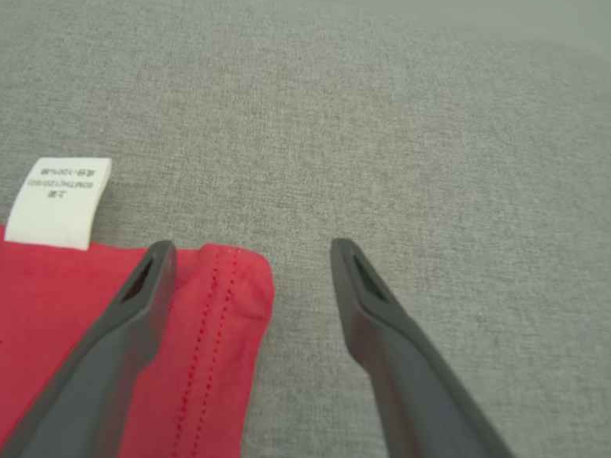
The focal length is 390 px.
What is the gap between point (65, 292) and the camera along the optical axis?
0.343 ft

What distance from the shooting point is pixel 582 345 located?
15.2cm

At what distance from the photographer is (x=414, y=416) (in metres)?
0.07

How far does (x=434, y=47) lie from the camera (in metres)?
0.24

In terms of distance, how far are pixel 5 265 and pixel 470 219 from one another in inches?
6.62

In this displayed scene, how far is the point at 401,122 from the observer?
0.624 feet

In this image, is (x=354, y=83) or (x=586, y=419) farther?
(x=354, y=83)

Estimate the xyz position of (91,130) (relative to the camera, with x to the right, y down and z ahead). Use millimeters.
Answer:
(-85, -40, 143)

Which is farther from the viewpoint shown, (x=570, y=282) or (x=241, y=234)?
(x=570, y=282)

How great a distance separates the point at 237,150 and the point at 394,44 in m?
0.13

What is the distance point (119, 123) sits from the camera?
0.15 meters

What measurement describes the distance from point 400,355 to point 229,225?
0.08 m

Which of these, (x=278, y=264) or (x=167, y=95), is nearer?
(x=278, y=264)

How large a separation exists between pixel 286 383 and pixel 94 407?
0.213 feet

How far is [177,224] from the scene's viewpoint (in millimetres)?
132

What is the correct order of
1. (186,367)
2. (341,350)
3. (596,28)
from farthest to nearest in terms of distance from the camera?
(596,28) > (341,350) > (186,367)

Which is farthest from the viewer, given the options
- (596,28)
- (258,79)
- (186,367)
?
(596,28)

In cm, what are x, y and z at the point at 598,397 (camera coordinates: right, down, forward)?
(9.5, 5.6, 14.3)

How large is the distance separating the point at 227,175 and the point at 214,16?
0.11m

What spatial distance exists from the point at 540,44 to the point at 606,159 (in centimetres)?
10.3

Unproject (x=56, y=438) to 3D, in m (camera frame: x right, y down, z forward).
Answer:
(-0.037, 0.032, 0.053)

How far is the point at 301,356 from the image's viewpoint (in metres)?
0.12

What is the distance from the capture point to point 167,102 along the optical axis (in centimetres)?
16.0
